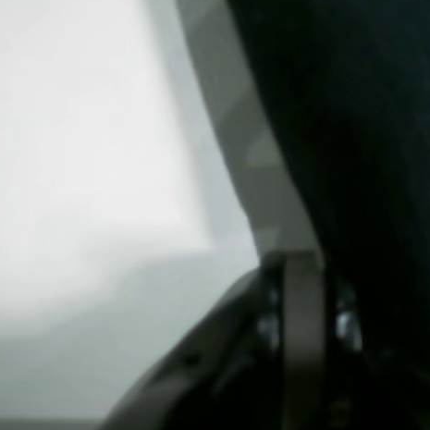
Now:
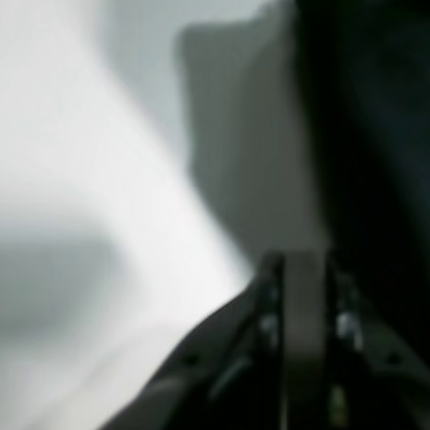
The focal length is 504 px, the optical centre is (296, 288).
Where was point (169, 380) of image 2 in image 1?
on the gripper
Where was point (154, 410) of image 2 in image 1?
on the gripper
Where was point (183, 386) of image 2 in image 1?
on the gripper
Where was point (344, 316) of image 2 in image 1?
on the gripper
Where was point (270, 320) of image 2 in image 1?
on the gripper
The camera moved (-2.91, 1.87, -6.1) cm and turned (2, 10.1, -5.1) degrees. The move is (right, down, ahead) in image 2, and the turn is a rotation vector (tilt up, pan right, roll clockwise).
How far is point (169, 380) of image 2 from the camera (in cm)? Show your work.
Match in image 1: it moves with the camera, so can't triangulate
Estimated depth ≈ 7.9 cm
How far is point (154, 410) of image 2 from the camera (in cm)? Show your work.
Match in image 1: it moves with the camera, so can't triangulate
Estimated depth ≈ 7.3 cm
